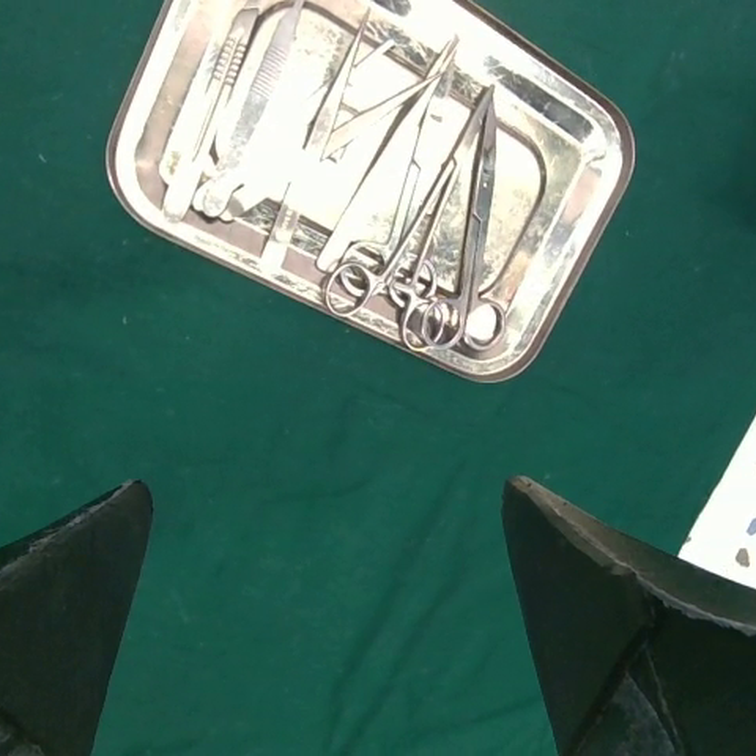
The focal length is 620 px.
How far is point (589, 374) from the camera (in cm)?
37.4
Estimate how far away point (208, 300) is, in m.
0.306
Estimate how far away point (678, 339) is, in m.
0.384
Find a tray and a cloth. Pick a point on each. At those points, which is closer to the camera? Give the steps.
Tray: pixel (563, 153), depth ≈ 33.2 cm
Cloth: pixel (44, 355), depth ≈ 29.4 cm
Compare the depths: 29.4 < 33.2
Answer: cloth
